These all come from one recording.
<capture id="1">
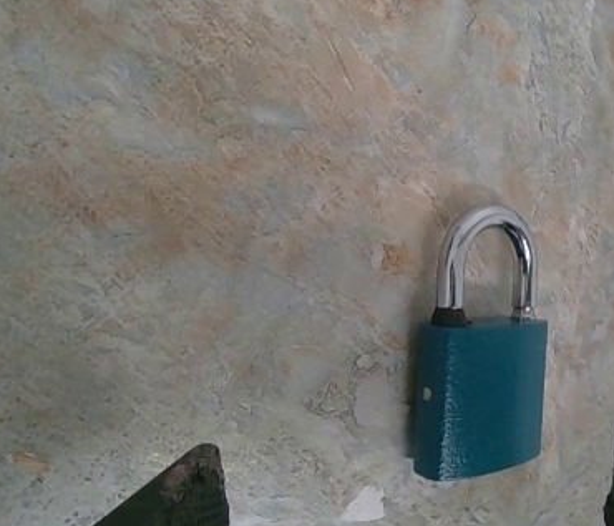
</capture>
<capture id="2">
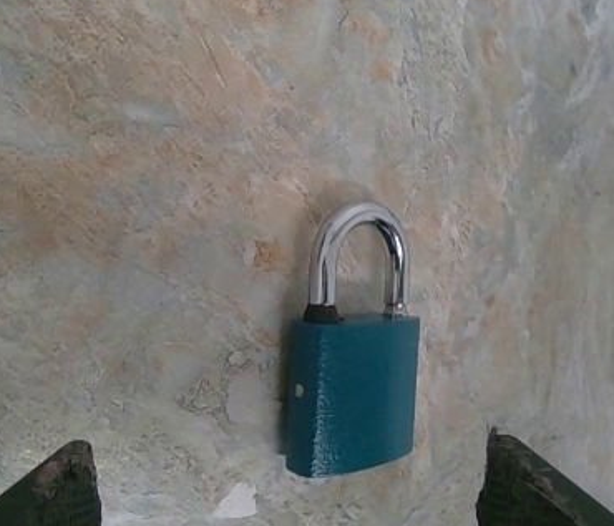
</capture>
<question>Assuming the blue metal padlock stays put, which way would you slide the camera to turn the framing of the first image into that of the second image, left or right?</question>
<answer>right</answer>
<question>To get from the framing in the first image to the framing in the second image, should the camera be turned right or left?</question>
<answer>right</answer>
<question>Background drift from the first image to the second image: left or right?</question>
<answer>left</answer>
